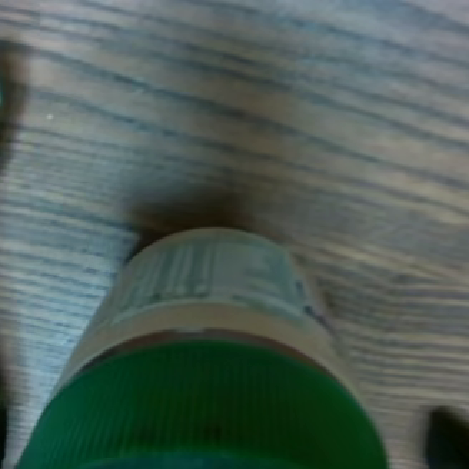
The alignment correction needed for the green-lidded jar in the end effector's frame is 0.1 centimetres to the left and 2.8 centimetres up.
